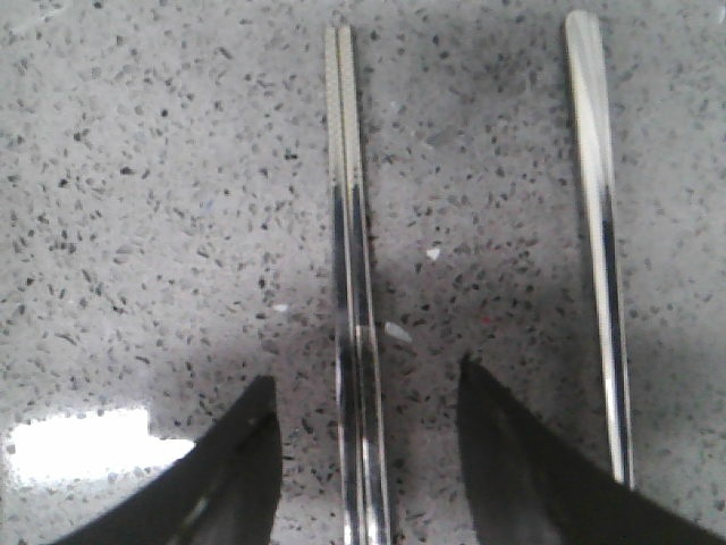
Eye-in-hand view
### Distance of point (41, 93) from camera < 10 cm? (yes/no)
No.

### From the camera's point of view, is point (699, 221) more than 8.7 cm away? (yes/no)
Yes.

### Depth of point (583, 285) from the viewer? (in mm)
Measured from the camera, point (583, 285) is 145 mm away.

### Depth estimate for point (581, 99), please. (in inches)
In camera coordinates, point (581, 99) has a depth of 5.7 in.

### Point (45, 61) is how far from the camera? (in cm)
In this image, the depth of point (45, 61) is roughly 14.0 cm.

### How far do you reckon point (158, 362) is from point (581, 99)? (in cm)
Between point (158, 362) and point (581, 99), the distance is 12.6 cm.

